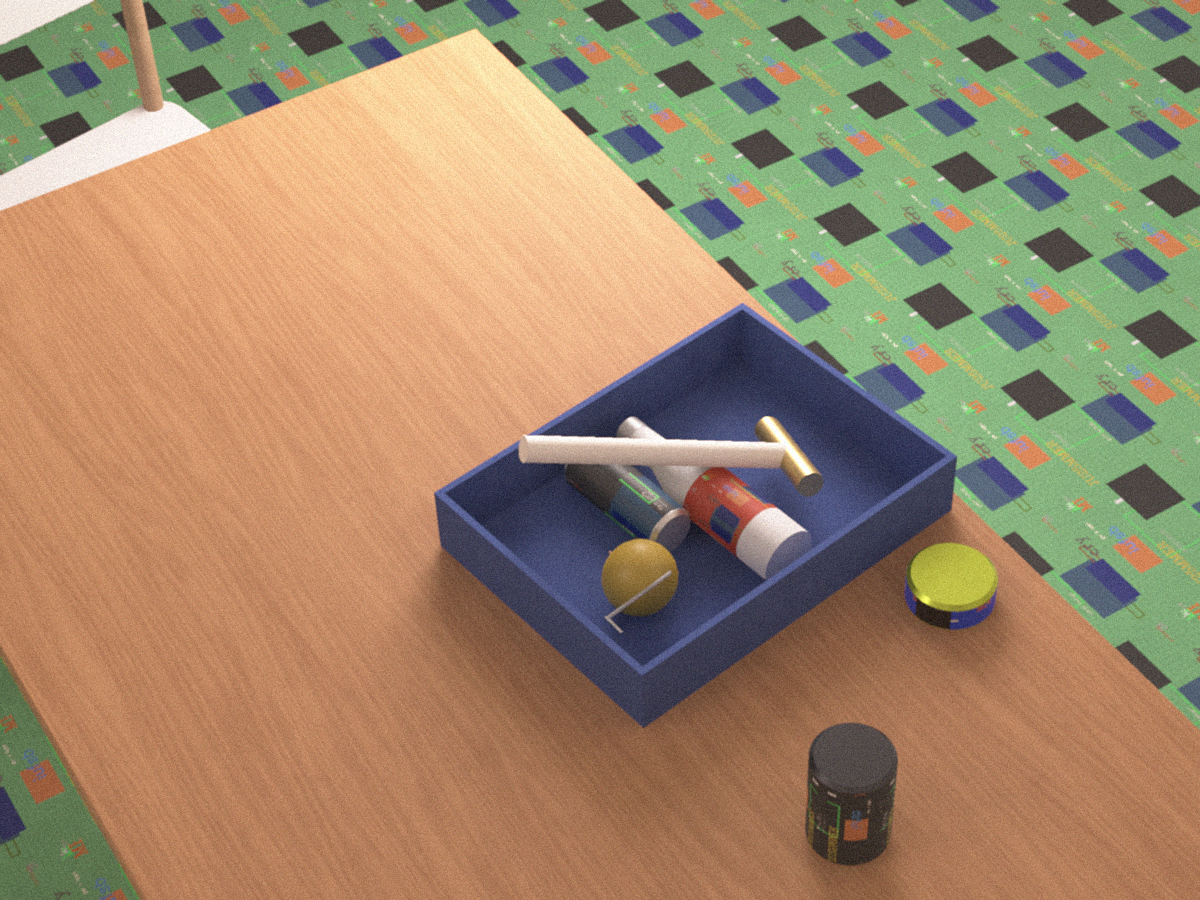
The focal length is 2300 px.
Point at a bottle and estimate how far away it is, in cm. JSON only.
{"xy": [729, 510], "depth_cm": 216.7}
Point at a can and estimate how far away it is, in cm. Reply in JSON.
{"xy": [951, 586], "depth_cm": 212.8}
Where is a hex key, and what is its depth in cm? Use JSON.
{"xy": [631, 601], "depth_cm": 210.2}
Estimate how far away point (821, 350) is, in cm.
345.3
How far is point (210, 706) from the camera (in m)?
2.104
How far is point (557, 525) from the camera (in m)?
2.244
